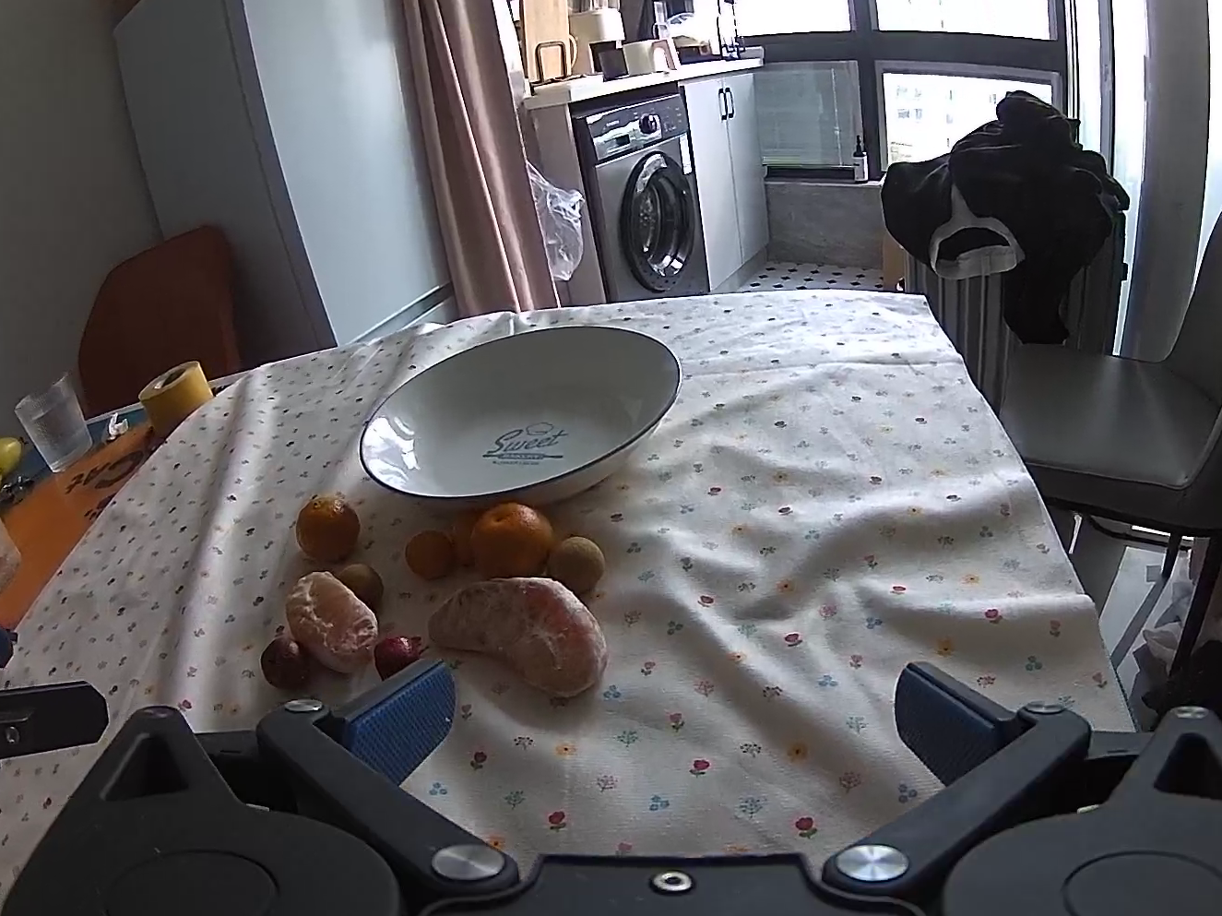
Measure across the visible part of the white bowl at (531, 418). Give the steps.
True size ≈ 20.1 cm
Edges: (364, 468), (680, 375)
Size in the image = √((680 - 364)² + (468 - 375)²) = 329 px
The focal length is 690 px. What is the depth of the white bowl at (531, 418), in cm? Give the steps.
Distance = focal length · true size / size in the image = 690 · 20.1 / 329 = 42.2 cm
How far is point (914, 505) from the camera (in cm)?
33.8
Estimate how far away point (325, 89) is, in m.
0.94
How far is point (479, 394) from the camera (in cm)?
48.3
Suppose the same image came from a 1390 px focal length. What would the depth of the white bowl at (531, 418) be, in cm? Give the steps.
Distance = focal length · true size / size in the image = 1390 · 20.1 / 329 = 84.9 cm
